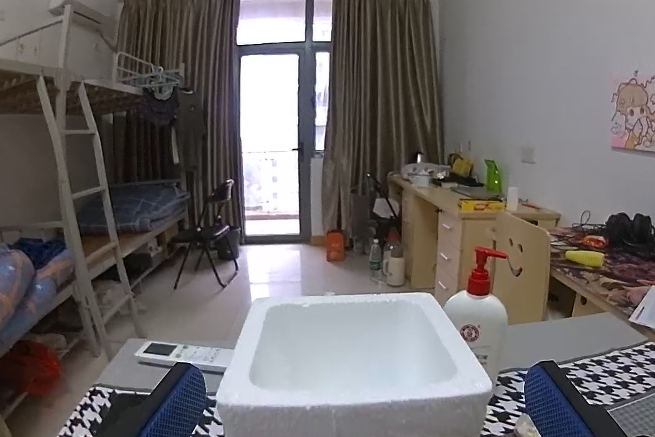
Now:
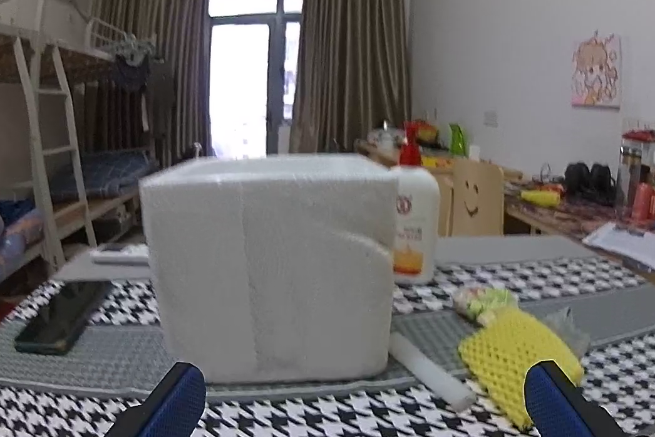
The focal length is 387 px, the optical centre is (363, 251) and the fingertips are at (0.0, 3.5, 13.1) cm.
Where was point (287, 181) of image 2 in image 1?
[381, 405]
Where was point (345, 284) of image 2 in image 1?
out of view
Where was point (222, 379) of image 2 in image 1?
out of view
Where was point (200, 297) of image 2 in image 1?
out of view
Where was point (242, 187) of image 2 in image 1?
[335, 412]
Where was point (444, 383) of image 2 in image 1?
out of view
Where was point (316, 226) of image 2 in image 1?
out of view
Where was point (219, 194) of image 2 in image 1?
[310, 417]
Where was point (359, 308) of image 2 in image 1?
out of view
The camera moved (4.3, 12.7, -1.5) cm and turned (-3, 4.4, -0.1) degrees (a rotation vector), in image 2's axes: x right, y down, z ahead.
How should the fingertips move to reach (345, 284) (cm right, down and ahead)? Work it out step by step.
Same point in image 1: out of view, so can't triangulate
Depth ≈ 27.3 cm
Right of the camera = (x - centre x) * depth / focal length = (345 - 363) * 27.3 / 387 = -1.3 cm
Down from the camera = (y - centre y) * depth / focal length = (284 - 251) * 27.3 / 387 = 2.3 cm
Offset = (right, down, depth) - fingertips = (-1.3, 2.3, 27.3) - (0.0, 3.5, 13.1) = (-1.3, -1.2, 14.2) cm
Is that point where the fingertips would close? no
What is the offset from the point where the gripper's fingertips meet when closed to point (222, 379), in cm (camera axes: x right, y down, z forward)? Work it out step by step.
Same point in image 1: out of view, so can't triangulate
Depth ≈ 28.3 cm
Right of the camera ≈ -11.3 cm
Down from the camera ≈ 10.3 cm
Offset = (right, down, depth) - fingertips = (-11.3, 10.3, 28.3) - (0.0, 3.5, 13.1) = (-11.3, 6.8, 15.2) cm
Is that point where the fingertips would close? no
